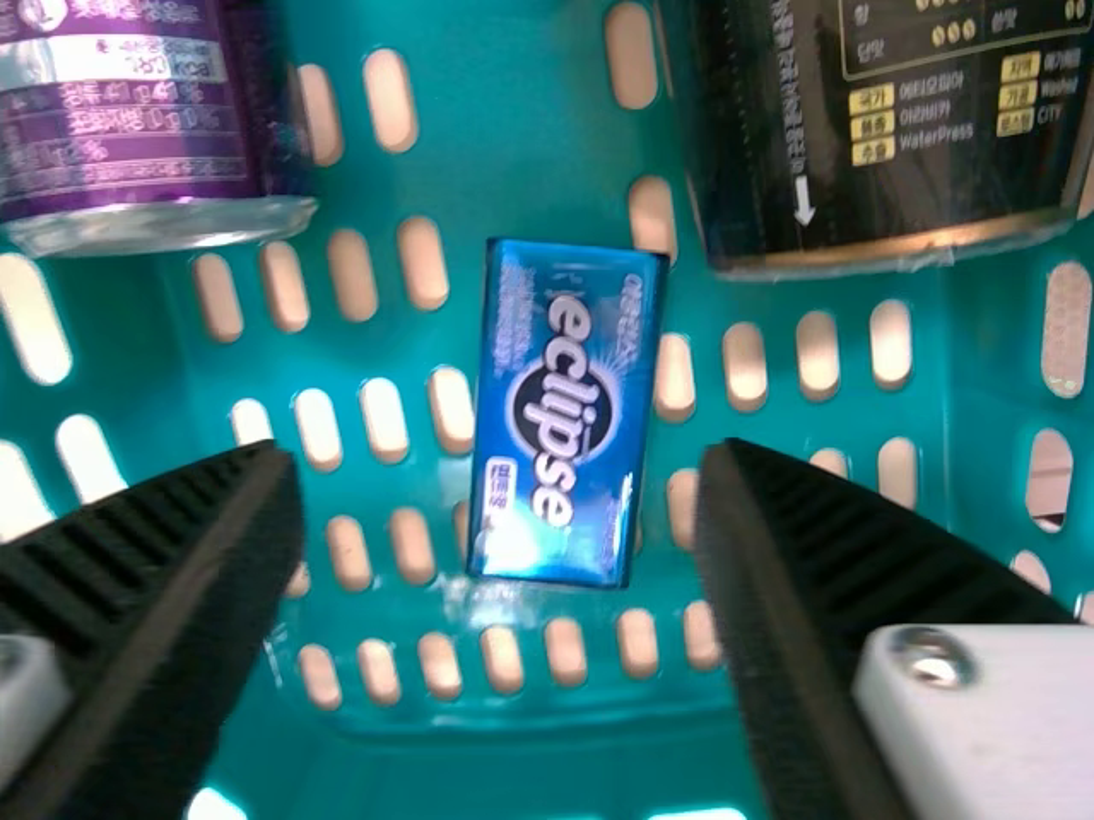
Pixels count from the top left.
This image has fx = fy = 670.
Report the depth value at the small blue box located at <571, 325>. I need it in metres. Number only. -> 0.144
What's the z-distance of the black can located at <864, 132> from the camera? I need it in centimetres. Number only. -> 9.4
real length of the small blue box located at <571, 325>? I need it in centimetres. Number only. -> 7.7
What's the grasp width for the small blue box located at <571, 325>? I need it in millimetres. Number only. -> 38
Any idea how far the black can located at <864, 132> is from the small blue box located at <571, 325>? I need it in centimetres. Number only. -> 6.8
